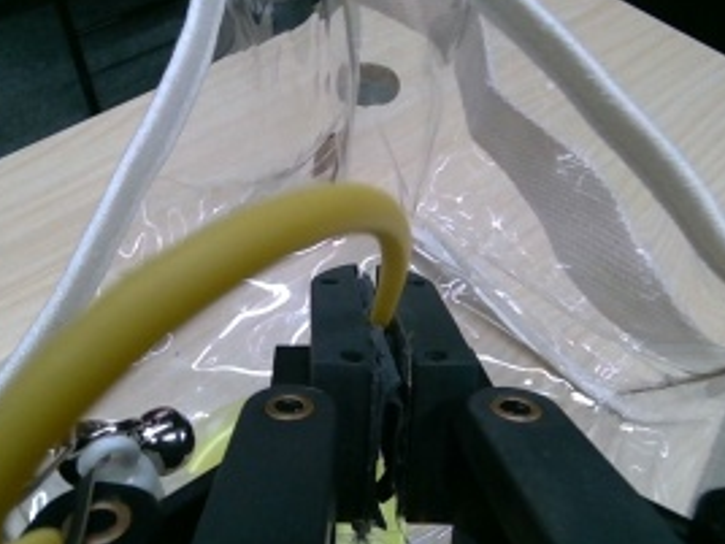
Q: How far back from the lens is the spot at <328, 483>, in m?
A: 0.060 meters
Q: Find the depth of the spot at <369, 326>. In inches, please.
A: 3.8 inches
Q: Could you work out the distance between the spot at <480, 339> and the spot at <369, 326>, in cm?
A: 22.4 centimeters
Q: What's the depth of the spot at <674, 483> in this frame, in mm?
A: 280 millimeters
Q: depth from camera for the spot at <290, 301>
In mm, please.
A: 312 millimeters
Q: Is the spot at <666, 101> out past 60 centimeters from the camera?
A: No
